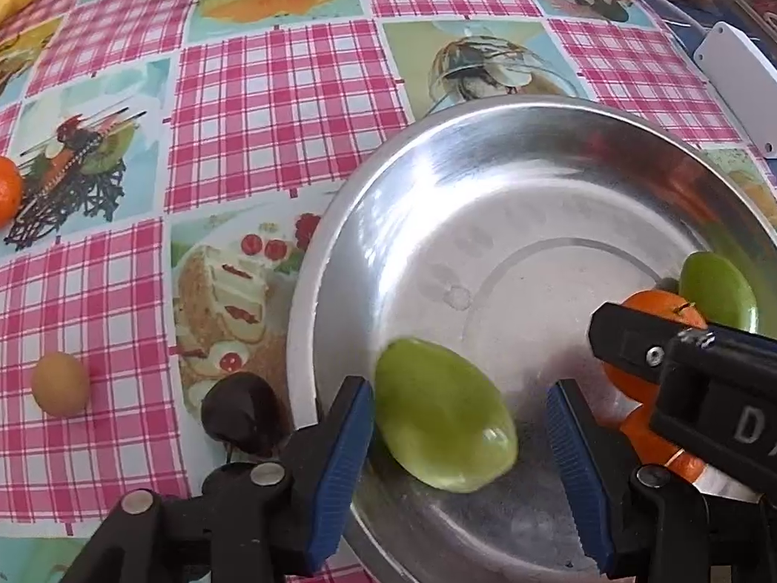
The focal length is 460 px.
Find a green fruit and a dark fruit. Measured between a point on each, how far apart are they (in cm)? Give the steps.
Green fruit: at (442, 425), depth: about 12.0 cm
Dark fruit: at (244, 413), depth: about 13.0 cm
Difference in the image plane: about 6.4 cm
Depth difference = 13.0 - 12.0 = 1.0 cm
Total distance = sqrt(difference in the image plane^2 + depth difference^2) = sqrt(6.4^2 + 1.0^2) = 6.5 cm
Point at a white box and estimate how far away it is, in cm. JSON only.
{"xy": [754, 87], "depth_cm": 27.7}
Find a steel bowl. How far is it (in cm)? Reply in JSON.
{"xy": [417, 190], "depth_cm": 18.3}
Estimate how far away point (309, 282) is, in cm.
14.0
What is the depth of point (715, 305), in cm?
17.2
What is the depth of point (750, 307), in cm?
17.1
